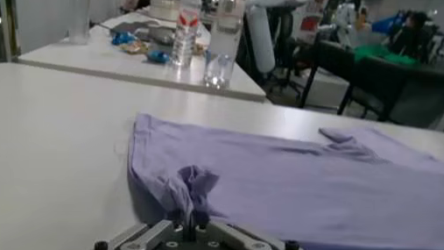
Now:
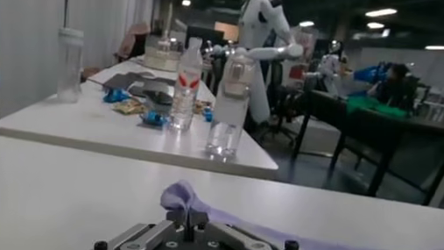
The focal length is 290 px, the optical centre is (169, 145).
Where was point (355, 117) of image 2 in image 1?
[363, 66]
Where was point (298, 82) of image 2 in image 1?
[310, 35]
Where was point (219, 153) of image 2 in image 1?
[214, 82]
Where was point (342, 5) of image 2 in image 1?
out of view
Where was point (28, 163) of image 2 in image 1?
[52, 83]
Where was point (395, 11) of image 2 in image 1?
out of view
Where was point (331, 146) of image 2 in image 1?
[338, 99]
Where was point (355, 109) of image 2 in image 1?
[362, 57]
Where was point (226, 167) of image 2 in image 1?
[220, 92]
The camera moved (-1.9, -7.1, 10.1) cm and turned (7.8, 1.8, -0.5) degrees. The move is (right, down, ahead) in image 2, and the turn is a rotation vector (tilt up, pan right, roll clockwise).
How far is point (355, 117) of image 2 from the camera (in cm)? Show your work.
Same point in image 1: (363, 66)
Lens distortion: small
Corrected for the turn = (363, 66) rotated by (-7.8, -1.8, 0.5) degrees = (346, 110)
Disparity in x = 346 - 355 = -9 px, too small to triangulate
Depth by eye: about 227.5 cm
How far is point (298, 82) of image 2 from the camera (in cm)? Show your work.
Same point in image 1: (310, 35)
Lens distortion: small
Corrected for the turn = (310, 35) rotated by (-7.8, -1.8, 0.5) degrees = (294, 81)
Disparity in x = 294 - 298 = -4 px, too small to triangulate
Depth by eye: about 517.1 cm
